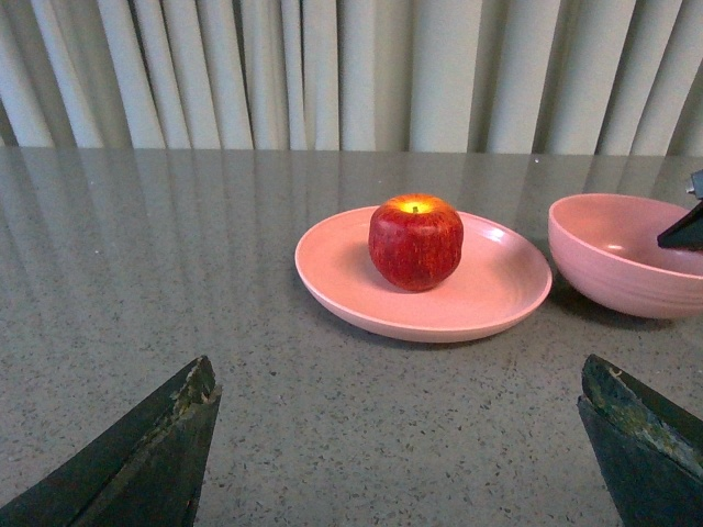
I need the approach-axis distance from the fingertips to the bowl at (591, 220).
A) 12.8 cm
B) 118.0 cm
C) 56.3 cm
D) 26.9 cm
D
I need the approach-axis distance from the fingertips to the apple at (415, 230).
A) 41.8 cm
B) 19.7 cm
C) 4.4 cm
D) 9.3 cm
B
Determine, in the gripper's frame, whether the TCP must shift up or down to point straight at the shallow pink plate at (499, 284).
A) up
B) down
B
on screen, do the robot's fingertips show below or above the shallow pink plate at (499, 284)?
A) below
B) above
A
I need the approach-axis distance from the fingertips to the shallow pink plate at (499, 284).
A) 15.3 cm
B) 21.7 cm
B
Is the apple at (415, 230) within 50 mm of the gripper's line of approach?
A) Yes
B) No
B
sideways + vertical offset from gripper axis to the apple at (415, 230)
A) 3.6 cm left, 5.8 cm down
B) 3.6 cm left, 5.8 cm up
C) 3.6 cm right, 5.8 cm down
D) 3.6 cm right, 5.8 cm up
C
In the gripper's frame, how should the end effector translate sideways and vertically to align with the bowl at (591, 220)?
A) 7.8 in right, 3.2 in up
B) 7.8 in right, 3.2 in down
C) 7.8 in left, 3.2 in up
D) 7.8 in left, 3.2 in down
B
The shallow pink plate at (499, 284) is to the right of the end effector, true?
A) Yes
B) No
A
